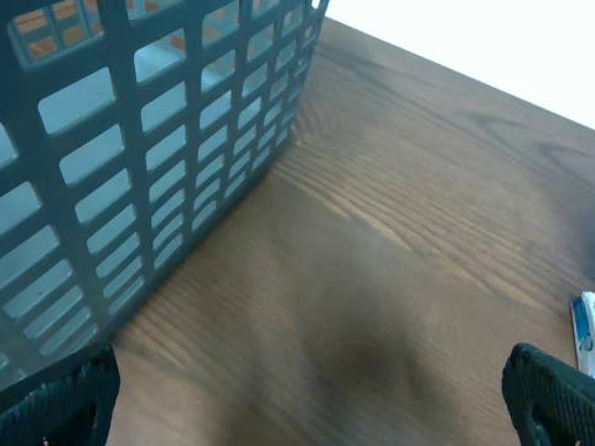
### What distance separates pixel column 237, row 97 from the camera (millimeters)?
216 millimeters from the camera.

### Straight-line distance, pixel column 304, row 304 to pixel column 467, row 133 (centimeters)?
Just about 30.5 centimeters.

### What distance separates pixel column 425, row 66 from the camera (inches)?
About 21.7 inches from the camera.

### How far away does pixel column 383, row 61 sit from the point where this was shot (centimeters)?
Roughly 53.9 centimeters from the viewpoint.

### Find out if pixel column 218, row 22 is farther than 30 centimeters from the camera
No.

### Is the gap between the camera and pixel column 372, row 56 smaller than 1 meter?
Yes.

